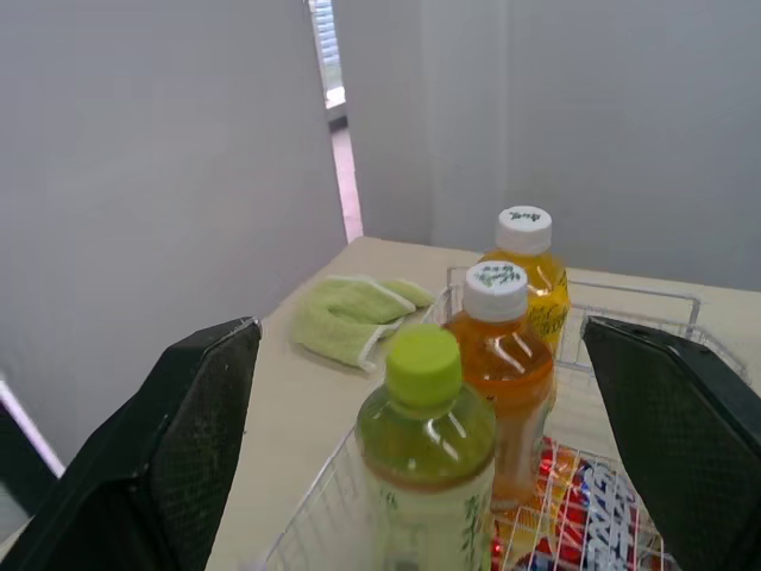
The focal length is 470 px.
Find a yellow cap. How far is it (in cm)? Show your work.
Pixel: (423, 369)
Edges: (387, 365), (460, 365)
Size in the image = 460 - 387 = 73 px
Real size ≈ 2.9 cm
Depth = focal length · real size / size in the image = 470 · 2.9 / 73 = 18.7 cm
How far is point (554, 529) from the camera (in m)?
0.327
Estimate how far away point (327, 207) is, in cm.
98.2
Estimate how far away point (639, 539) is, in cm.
31.8
